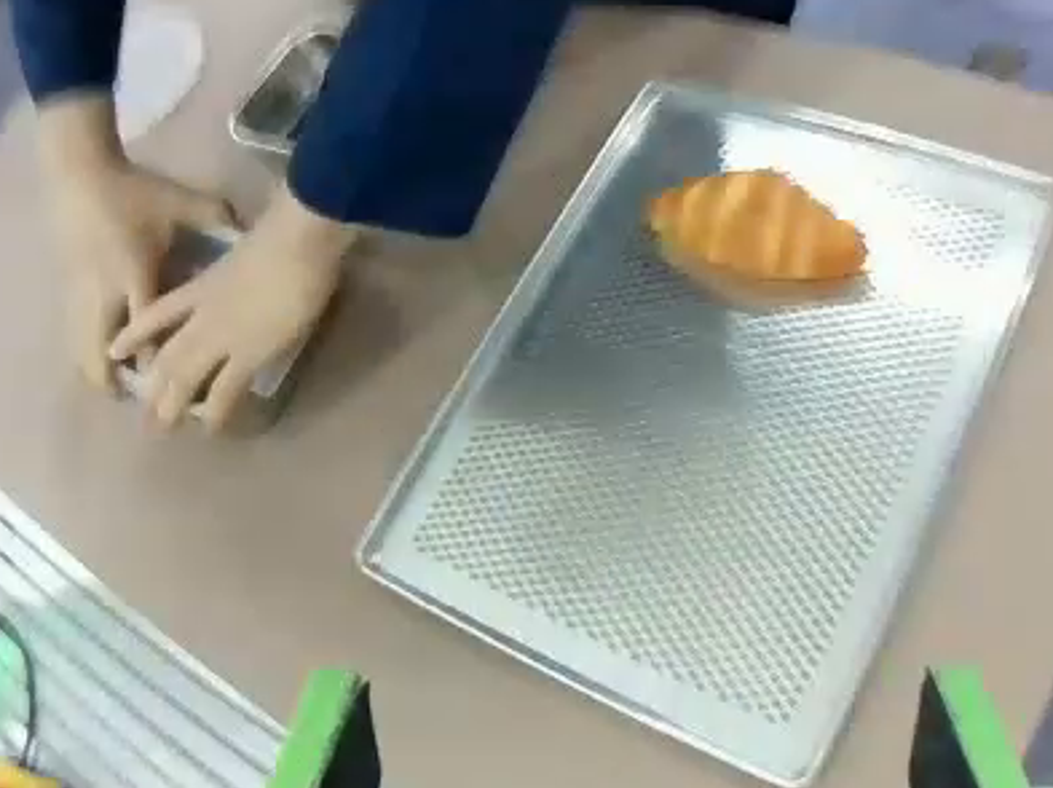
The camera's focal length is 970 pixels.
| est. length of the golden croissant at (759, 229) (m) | 0.13 |
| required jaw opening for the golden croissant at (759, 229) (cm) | 7 |
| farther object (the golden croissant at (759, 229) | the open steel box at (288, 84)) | open steel box |
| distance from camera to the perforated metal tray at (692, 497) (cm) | 56 |
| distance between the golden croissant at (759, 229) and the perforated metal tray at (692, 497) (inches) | 7 |
